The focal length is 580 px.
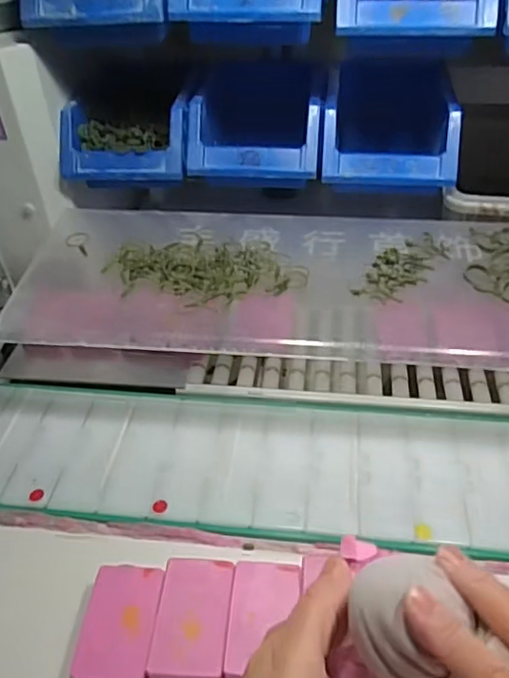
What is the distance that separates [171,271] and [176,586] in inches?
9.36

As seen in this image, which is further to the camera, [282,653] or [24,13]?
[24,13]

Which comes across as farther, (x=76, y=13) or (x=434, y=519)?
(x=76, y=13)

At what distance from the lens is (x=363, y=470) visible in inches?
17.74

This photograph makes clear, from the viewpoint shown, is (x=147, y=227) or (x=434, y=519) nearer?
(x=434, y=519)

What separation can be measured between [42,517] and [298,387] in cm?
23.3

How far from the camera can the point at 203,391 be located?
1.734 feet

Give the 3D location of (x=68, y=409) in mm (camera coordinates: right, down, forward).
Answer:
(-162, 61, 516)

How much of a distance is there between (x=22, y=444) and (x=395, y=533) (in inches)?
11.82

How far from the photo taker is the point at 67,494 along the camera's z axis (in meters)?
0.449

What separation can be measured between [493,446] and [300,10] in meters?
0.374

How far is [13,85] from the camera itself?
0.516m

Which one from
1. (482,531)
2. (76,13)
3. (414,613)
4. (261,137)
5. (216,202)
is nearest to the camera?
(414,613)

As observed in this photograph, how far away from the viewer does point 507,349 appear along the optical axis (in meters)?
0.530

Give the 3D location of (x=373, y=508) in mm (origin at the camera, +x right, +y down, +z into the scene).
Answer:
(86, 123, 426)

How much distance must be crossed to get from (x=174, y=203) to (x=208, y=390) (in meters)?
0.349

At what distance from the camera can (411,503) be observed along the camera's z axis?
42.8 centimetres

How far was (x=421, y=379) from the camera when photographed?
53.3 cm

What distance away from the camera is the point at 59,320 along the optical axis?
46.4 cm

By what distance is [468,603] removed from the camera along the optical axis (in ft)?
0.821

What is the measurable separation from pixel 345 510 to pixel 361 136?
16.38 inches

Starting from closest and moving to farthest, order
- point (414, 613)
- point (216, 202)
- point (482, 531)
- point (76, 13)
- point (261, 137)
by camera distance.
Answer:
point (414, 613), point (482, 531), point (76, 13), point (261, 137), point (216, 202)

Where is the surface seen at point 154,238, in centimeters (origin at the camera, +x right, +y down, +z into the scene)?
(-8.9, -8.9, 51.9)
